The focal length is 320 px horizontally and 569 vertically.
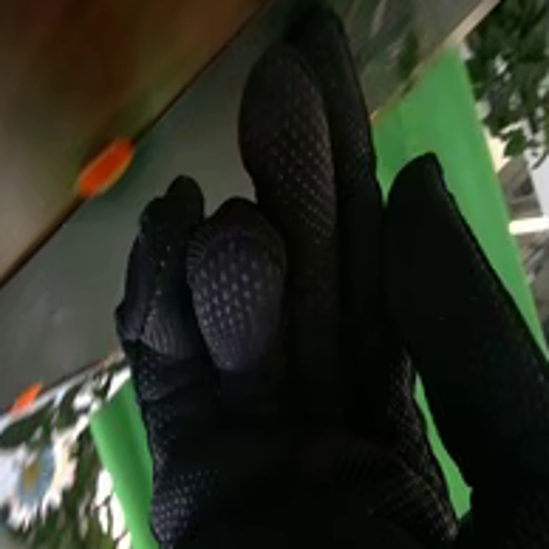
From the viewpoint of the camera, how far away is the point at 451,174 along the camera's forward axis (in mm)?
1245

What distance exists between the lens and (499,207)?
1.246 meters

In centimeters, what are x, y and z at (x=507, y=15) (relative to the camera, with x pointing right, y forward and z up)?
(167.7, 217.5, 104.8)

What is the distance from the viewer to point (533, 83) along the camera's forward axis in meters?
2.201

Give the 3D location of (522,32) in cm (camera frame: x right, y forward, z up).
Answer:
(177.7, 216.8, 97.8)

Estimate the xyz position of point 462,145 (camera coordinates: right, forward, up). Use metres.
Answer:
(0.758, 1.237, 0.292)

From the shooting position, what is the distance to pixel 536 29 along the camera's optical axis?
2.151 metres

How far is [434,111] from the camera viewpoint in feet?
4.047

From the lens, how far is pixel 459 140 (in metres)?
1.237

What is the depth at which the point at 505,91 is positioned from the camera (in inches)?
89.36

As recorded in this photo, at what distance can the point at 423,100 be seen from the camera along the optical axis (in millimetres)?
1233

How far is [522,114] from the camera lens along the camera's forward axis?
7.506 ft
